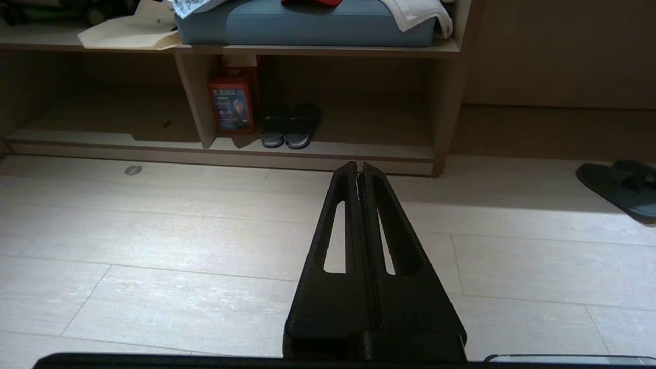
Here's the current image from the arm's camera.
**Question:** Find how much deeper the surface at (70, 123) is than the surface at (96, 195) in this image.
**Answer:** ~0.22 meters

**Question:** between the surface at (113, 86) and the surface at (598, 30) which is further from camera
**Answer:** the surface at (113, 86)

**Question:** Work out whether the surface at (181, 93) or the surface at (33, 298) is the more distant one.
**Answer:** the surface at (181, 93)

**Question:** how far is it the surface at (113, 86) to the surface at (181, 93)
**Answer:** ~0.37 meters

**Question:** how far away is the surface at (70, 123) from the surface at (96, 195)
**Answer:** ~0.44 meters

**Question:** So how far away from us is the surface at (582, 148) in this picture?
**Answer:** ~1.25 meters

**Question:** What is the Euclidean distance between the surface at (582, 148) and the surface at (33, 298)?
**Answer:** ~1.81 meters

